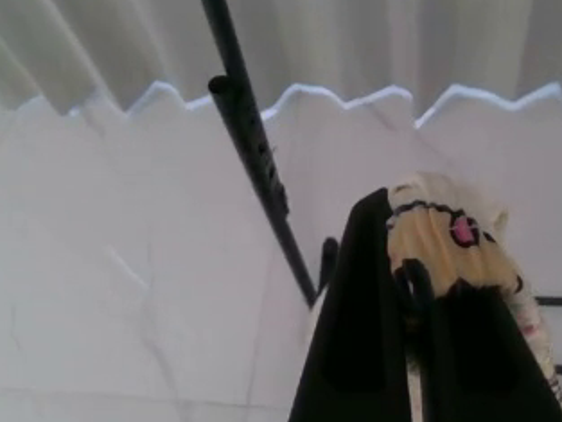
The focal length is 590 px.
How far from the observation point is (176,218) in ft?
4.62

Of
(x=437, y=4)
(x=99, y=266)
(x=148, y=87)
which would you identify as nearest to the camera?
(x=437, y=4)

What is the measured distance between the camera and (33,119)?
5.382 feet

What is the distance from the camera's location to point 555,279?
3.803ft

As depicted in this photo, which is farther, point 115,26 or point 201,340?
point 115,26

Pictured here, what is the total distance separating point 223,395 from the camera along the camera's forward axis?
1.17 metres

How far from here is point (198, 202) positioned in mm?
1419

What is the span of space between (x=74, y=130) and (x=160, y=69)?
0.918 feet

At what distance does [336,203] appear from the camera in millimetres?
1351

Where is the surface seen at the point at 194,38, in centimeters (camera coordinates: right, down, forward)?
(-19.9, -40.9, 142.3)

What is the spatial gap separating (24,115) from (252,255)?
2.593 feet

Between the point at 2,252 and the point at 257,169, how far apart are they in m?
0.99

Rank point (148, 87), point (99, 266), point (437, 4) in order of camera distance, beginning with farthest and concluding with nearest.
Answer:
point (148, 87), point (99, 266), point (437, 4)

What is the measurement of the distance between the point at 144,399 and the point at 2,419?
0.29 meters

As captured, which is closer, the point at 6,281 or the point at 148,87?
the point at 6,281

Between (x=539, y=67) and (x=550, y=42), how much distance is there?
0.247ft

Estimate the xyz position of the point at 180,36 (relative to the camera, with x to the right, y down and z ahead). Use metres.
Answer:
(-0.232, -0.411, 1.420)

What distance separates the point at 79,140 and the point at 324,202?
0.67m

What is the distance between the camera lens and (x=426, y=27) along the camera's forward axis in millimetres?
1233

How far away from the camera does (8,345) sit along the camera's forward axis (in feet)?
4.33

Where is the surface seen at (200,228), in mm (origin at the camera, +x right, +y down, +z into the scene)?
(-182, 43, 1381)

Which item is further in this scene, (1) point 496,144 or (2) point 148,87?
(2) point 148,87

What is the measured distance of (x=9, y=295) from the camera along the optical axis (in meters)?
1.38
